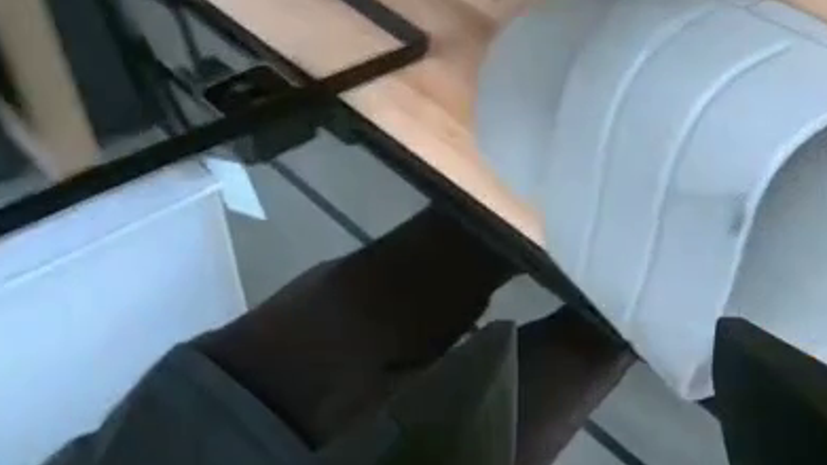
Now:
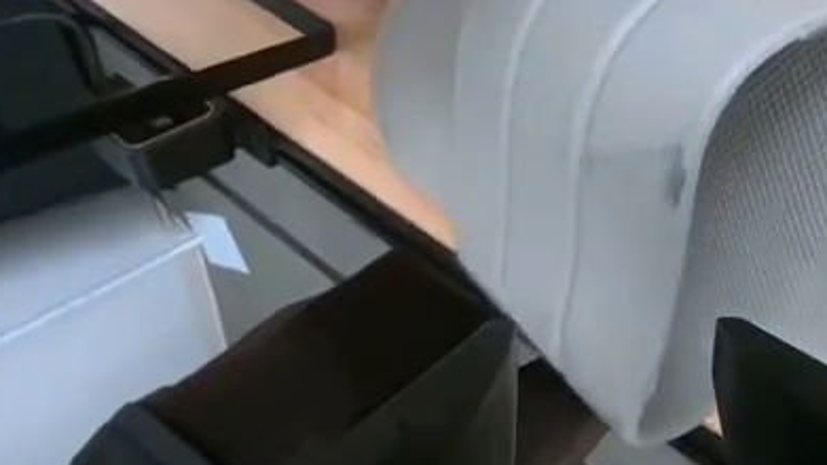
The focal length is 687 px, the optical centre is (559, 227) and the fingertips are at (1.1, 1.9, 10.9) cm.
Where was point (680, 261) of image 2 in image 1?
[733, 273]
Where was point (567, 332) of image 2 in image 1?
[640, 315]
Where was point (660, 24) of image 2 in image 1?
[733, 100]
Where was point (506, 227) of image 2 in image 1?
[593, 233]
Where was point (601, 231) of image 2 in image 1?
[676, 247]
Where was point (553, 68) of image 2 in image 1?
[645, 126]
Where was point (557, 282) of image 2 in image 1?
[635, 279]
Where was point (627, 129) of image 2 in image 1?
[704, 178]
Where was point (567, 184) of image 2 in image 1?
[652, 212]
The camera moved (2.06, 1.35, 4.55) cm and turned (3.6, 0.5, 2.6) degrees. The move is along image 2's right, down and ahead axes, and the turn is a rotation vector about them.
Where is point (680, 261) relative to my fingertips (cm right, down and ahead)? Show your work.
Match in image 1: (733, 273)
Lens distortion: small
With the camera's turn undone = (733, 273) rotated by (-3.6, -0.5, -2.6) degrees = (731, 309)
Shift in x = 731 − 680 = 51 px
Pixels from centre = 731 − 559 = 172 px
Depth = (focal length × move right − pixels from centre × move ahead) / shift = (687 × 2.06 − 172 × 4.55) / 51 = (1415.22 − 782.6) / 51 = 632.62 / 51 = 12.4 cm
Right of the camera = (x − centre x) × depth / focal length = (680 − 559) × 12.4 / 687 = 2.2 cm
Down from the camera = (y − centre y) × depth / focal length = (261 − 227) × 12.4 / 687 = 0.6 cm
Offset = (right, down, depth) − fingertips = (2.2, 0.6, 12.4) − (1.1, 1.9, 10.9) = (1.1, -1.3, 1.5) cm
Between the fingers? no
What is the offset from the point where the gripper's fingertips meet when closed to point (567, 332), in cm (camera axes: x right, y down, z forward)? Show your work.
Match in image 1: (640, 315)
Lens distortion: small
With the camera's turn undone = (640, 315) rotated by (-3.6, -0.5, -2.6) degrees = (640, 355)
Shift in x = 640 − 567 = 73 px
Pixels from centre = 640 − 559 = 81 px
Depth = (focal length × move right − pixels from centre × move ahead) / shift = (687 × 2.06 − 81 × 4.55) / 73 = (1415.22 − 368.55) / 73 = 1046.67 / 73 = 14.3 cm
Right of the camera = (x − centre x) × depth / focal length = (567 − 559) × 14.3 / 687 = 0.2 cm
Down from the camera = (y − centre y) × depth / focal length = (332 − 227) × 14.3 / 687 = 2.2 cm
Offset = (right, down, depth) − fingertips = (0.2, 2.2, 14.3) − (1.1, 1.9, 10.9) = (-0.9, 0.3, 3.4) cm
Between the fingers? no
